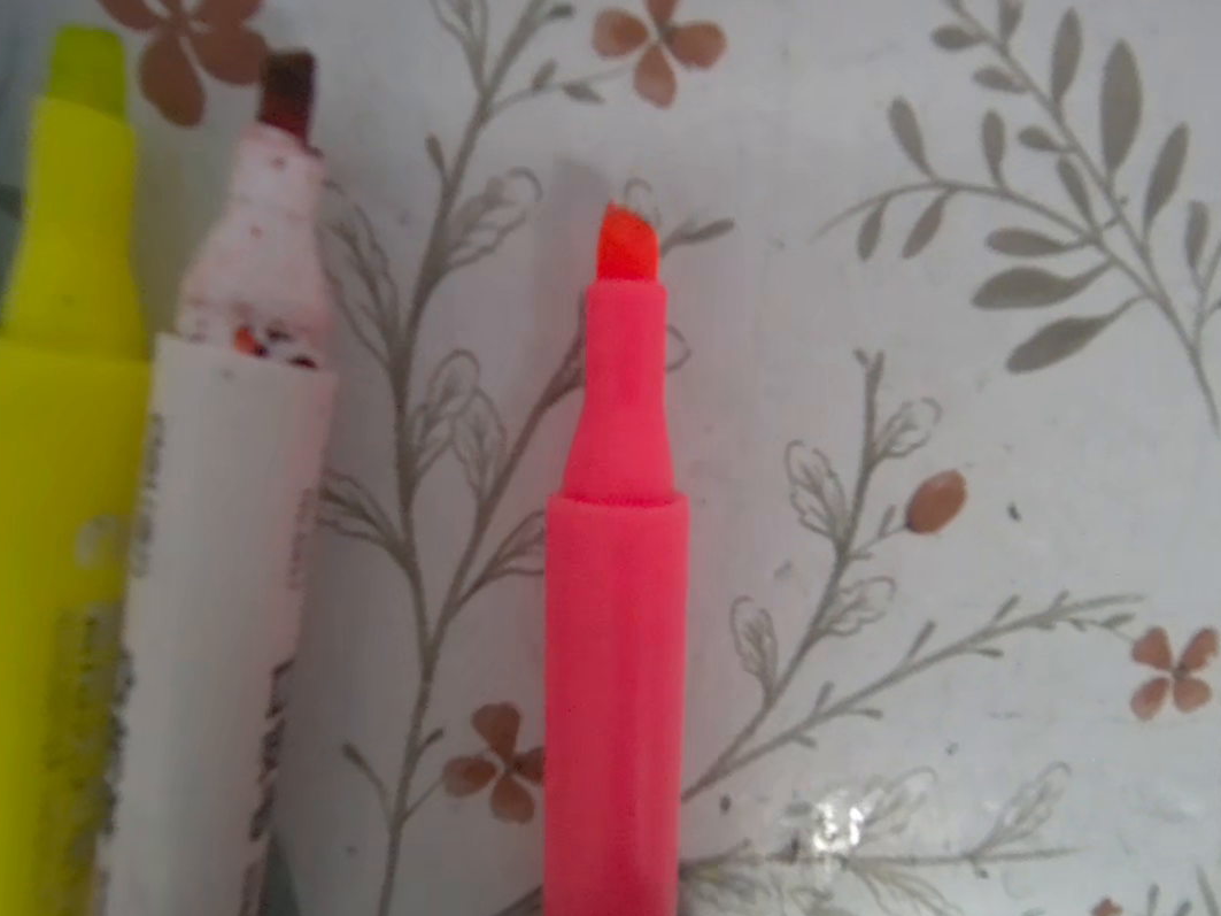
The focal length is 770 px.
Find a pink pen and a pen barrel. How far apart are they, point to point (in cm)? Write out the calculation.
Pink pen: pixel (616, 521), depth ≈ 7.4 cm
Pen barrel: pixel (240, 415), depth ≈ 6.9 cm
Offset across the image ≈ 3.4 cm
Depth offset = 7.4 - 6.9 = 0.5 cm
Total distance = sqrt(offset across the image^2 + depth offset^2) = sqrt(3.4^2 + 0.5^2) = 3.4 cm
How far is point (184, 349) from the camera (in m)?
0.067
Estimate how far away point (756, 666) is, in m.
0.092
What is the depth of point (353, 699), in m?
0.089
